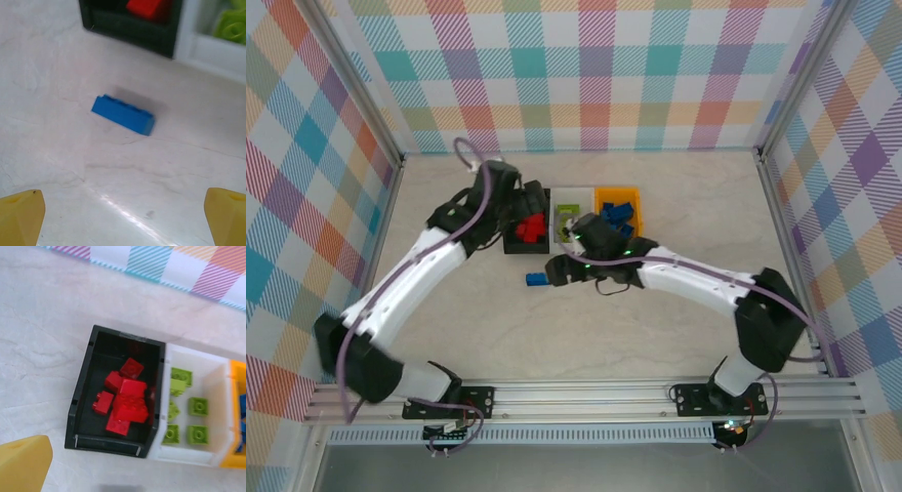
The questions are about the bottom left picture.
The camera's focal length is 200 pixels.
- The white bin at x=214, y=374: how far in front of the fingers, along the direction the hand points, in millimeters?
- 267 mm.
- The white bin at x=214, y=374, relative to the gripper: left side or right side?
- Right.
